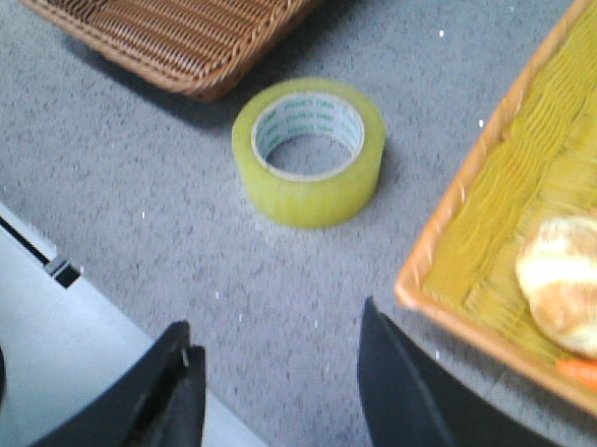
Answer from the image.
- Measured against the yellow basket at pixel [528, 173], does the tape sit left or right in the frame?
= left
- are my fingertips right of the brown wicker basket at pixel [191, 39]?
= Yes
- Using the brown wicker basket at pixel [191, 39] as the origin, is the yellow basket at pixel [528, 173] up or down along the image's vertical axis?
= down
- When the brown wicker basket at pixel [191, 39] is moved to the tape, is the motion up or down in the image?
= down
